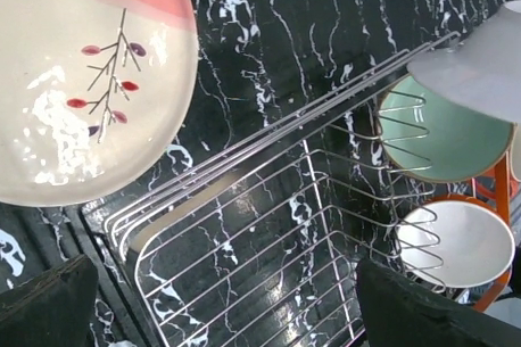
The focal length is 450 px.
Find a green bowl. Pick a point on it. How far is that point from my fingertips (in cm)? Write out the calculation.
Where the fingertips would meet: pixel (228, 265), depth ≈ 14.9 cm
Green bowl: pixel (465, 141), depth ≈ 41.8 cm
Forward = object depth − fingertip depth = 41.8 − 14.9 = 26.9 cm
Right of the fingertips ≈ 22.2 cm
Down from the fingertips ≈ -8.2 cm
Distance = √(forward² + right² + down²) = √(26.9² + 22.2² + (-8.2)²) = 35.8 cm
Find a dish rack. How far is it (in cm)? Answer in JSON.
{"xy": [238, 255], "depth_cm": 41.7}
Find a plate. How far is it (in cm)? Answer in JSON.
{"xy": [33, 52], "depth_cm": 27.5}
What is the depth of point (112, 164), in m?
0.32
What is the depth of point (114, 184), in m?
0.32
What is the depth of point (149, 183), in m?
0.35
